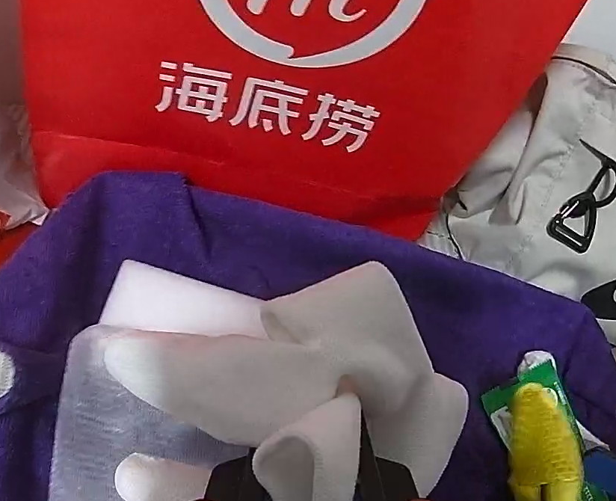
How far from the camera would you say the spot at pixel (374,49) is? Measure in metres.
0.171 metres
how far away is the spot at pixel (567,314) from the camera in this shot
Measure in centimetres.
28.1 centimetres
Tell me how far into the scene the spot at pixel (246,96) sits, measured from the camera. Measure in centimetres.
18.8 centimetres
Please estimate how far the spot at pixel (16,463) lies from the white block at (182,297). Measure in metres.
0.095 metres
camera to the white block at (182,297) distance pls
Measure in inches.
7.3 inches
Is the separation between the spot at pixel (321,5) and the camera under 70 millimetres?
no
